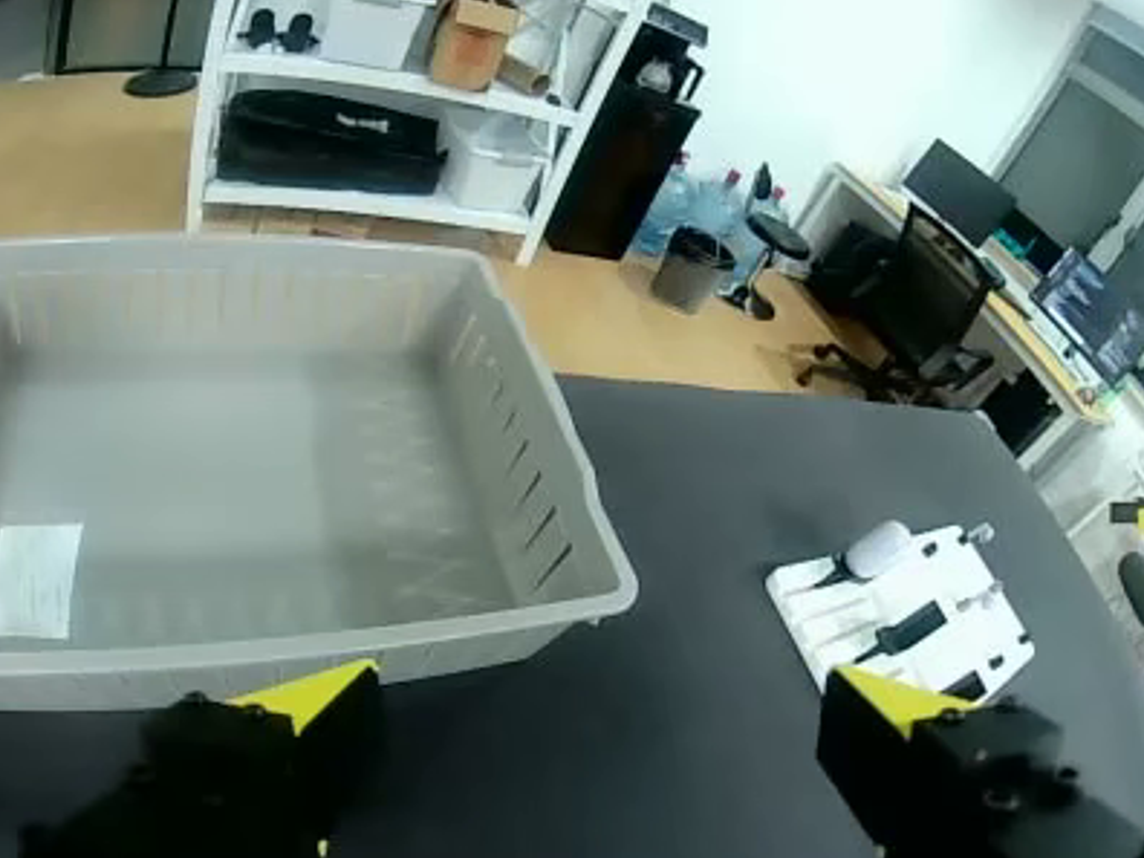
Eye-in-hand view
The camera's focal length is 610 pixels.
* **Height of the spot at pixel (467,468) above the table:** 0.000 metres
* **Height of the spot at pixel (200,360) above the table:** 0.000 metres
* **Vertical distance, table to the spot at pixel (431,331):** 0.021 metres
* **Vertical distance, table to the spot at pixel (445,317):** 0.034 metres
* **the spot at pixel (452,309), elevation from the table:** 0.041 metres
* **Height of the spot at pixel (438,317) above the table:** 0.032 metres
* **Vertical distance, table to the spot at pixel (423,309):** 0.036 metres
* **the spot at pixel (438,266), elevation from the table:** 0.066 metres
